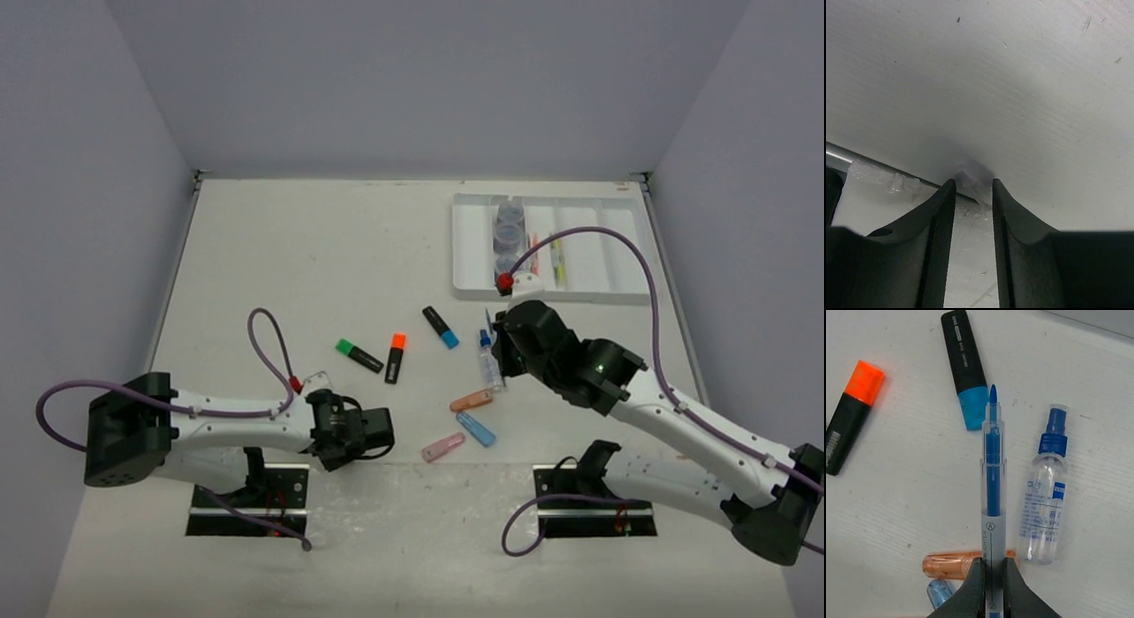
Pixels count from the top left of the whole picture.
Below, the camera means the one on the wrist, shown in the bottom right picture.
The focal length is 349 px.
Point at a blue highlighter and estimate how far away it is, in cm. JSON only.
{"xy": [964, 369], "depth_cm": 29.5}
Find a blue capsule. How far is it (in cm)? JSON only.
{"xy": [940, 591], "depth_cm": 30.7}
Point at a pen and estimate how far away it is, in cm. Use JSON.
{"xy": [992, 475], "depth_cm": 12.6}
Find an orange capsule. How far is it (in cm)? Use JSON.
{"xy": [950, 563], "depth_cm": 30.6}
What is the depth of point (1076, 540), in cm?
30.4
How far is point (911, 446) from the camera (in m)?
0.32
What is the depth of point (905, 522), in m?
0.32
